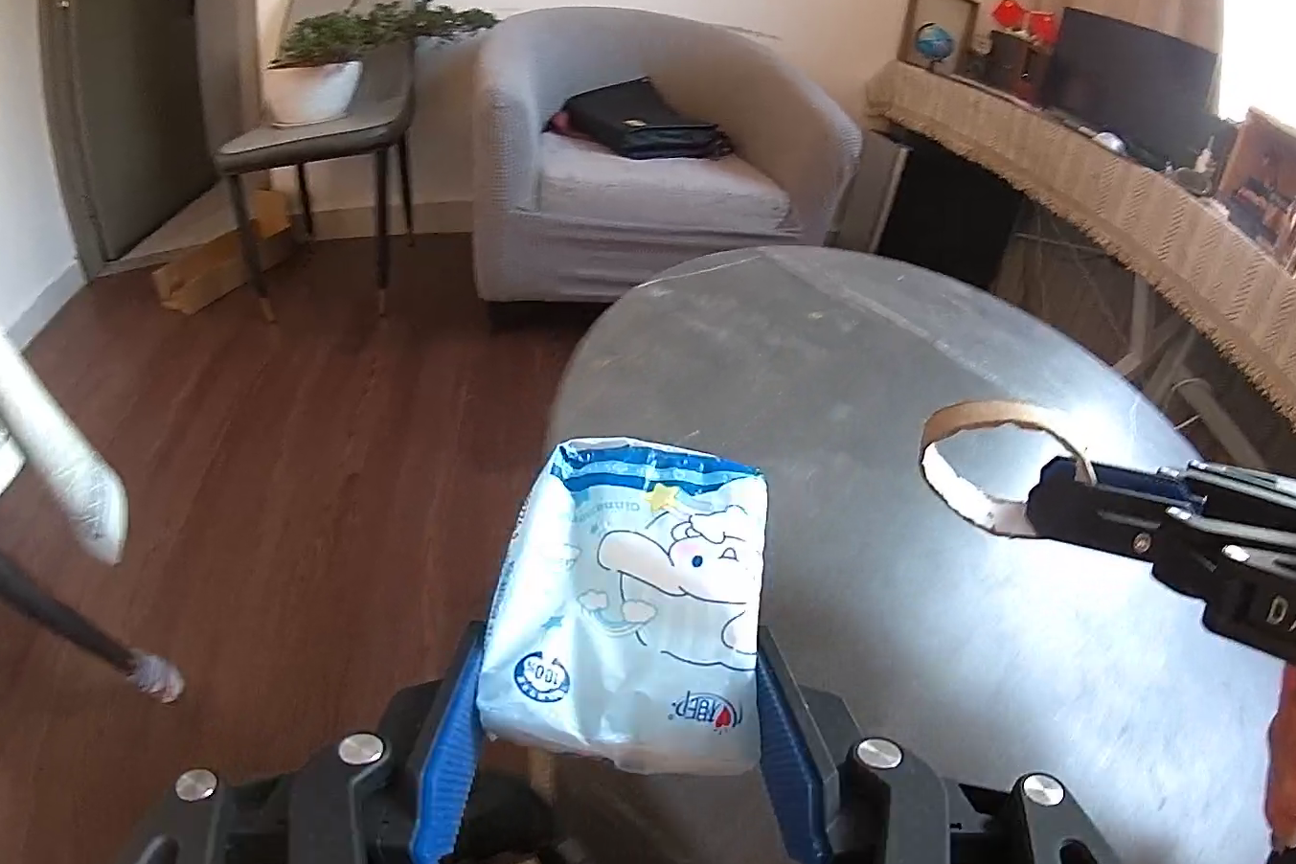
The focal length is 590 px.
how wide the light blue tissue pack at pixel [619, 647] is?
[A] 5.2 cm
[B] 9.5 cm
A
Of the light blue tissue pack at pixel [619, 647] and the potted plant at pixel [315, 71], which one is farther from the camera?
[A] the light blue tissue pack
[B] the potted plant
B
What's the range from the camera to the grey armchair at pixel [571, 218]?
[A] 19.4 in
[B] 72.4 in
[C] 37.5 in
C
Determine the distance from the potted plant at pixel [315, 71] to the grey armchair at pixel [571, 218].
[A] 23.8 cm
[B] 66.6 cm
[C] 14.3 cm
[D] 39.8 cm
B
